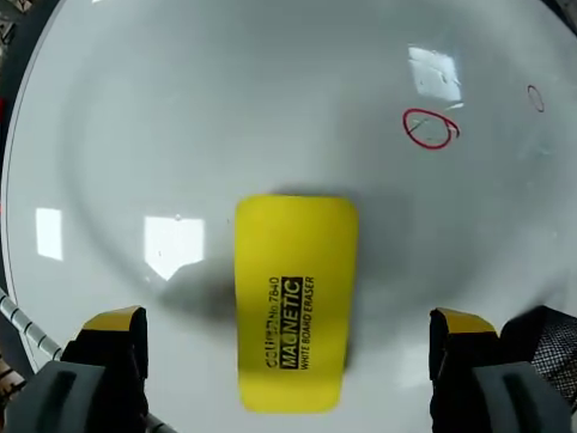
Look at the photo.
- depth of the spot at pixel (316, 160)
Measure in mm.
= 124
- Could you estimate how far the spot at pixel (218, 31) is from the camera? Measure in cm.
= 12.0
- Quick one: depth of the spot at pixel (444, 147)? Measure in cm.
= 12.5
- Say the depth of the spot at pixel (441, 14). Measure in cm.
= 12.1
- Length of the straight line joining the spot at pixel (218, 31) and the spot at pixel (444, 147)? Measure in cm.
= 15.4
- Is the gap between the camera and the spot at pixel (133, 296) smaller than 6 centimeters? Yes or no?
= no
